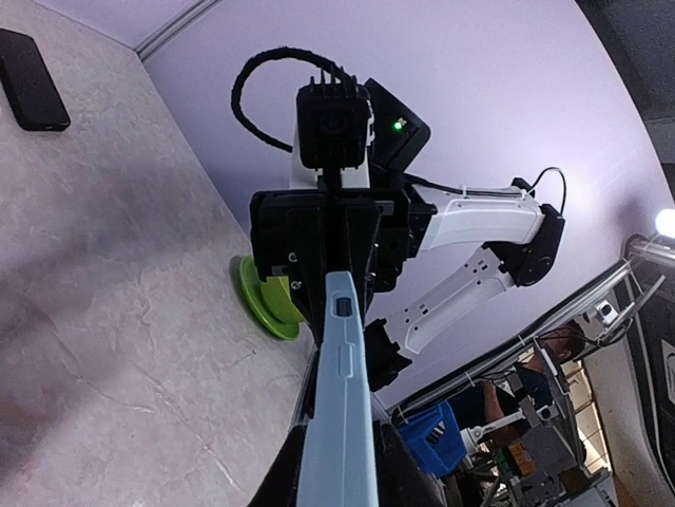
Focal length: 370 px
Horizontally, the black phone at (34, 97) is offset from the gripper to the left.
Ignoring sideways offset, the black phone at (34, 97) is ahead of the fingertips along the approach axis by 25 cm.
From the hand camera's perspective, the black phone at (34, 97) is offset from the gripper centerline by 11 cm up.
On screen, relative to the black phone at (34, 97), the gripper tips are lower.
